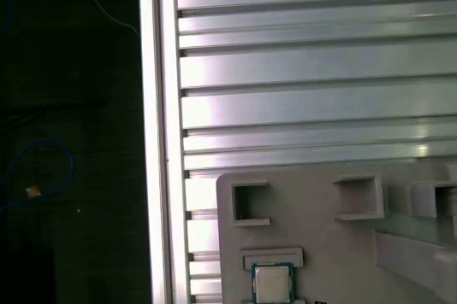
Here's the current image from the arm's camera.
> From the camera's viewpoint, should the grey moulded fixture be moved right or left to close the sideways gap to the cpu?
Left.
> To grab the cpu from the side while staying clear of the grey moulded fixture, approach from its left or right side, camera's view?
Left.
